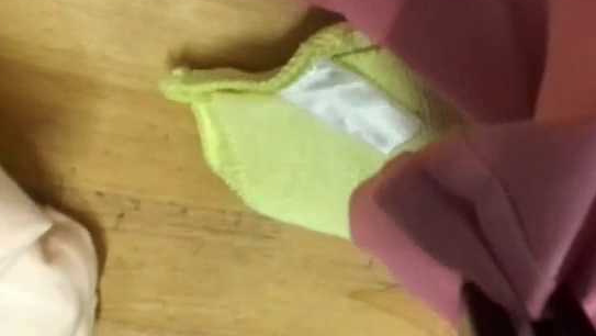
Q1. Report the depth value at the spot at column 276, row 303.
Options: 32.8 cm | 11.3 cm | 19.3 cm
A1. 32.8 cm

Q2. Tell me if the spot at column 468, row 190 is nearer to the camera than 40 cm.
Options: Yes | No
A2. Yes

Q3. If I'm looking through this camera, how far away is the spot at column 210, row 231?
Options: 19.1 cm | 30.4 cm | 48.6 cm
A3. 30.4 cm

Q4. In this image, which is closer: the spot at column 396, row 300 or the spot at column 341, row 103?
Options: the spot at column 396, row 300 | the spot at column 341, row 103
A4. the spot at column 341, row 103

Q5. Find the distance between the spot at column 65, row 70 and the camera.
Options: 26.5 cm | 14.2 cm
A5. 26.5 cm

